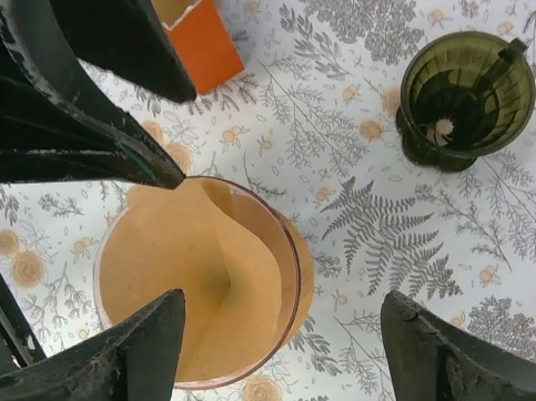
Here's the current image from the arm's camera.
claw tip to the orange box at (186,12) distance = 290 mm
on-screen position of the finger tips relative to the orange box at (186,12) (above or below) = below
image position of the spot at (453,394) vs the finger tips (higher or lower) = lower
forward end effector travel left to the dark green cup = 285 mm
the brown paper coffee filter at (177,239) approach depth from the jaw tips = 91 mm
